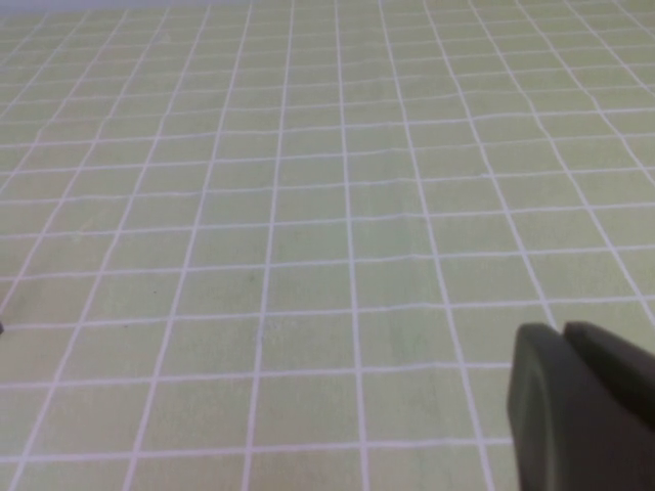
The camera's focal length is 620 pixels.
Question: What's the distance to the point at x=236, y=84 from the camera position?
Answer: About 21.9 inches.

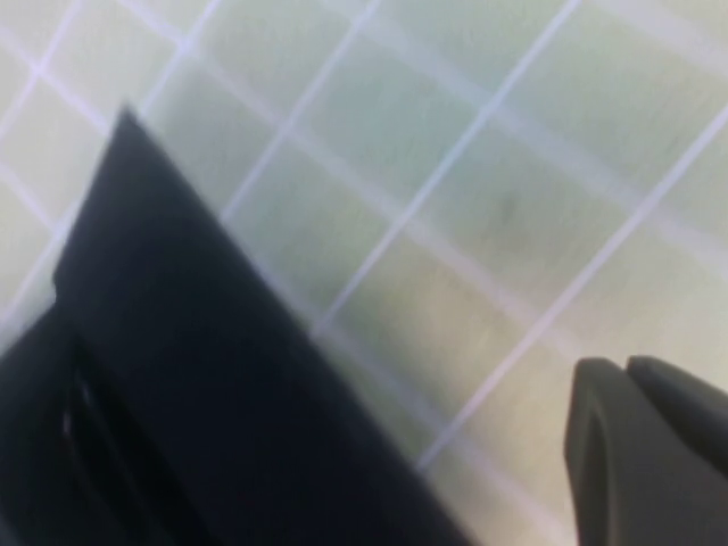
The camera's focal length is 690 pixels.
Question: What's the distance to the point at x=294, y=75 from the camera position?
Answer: About 8.6 inches.

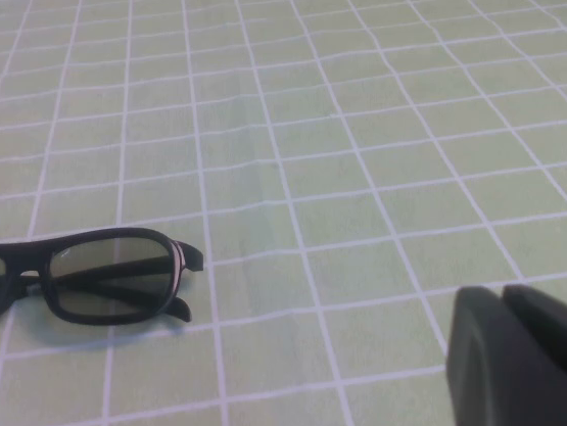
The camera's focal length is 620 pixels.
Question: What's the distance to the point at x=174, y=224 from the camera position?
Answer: About 13.4 inches.

